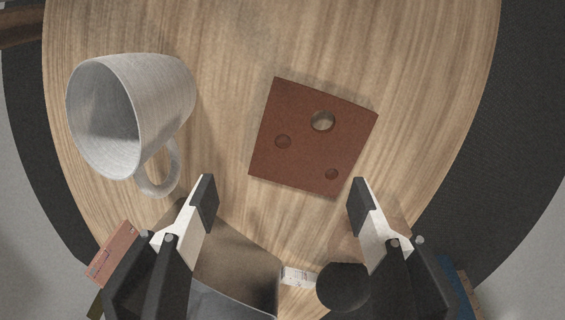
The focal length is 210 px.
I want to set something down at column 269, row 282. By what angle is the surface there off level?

around 90°

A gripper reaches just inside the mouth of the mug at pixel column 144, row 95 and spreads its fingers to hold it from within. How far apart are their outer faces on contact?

around 7 centimeters

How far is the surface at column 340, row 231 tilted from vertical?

around 0°

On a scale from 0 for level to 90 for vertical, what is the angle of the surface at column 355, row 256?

around 0°

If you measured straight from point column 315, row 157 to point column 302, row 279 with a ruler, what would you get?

around 18 centimeters

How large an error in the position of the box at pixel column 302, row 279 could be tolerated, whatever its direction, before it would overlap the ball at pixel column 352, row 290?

around 1 centimeter

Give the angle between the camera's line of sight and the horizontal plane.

around 61°

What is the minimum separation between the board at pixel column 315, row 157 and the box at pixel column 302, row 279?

around 14 centimeters

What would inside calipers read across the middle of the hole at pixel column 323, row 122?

around 2 centimeters

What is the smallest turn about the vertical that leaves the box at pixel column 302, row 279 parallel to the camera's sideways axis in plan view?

around 22°

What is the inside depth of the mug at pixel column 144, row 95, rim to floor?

around 7 centimeters

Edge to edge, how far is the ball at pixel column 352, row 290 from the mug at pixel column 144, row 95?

around 19 centimeters

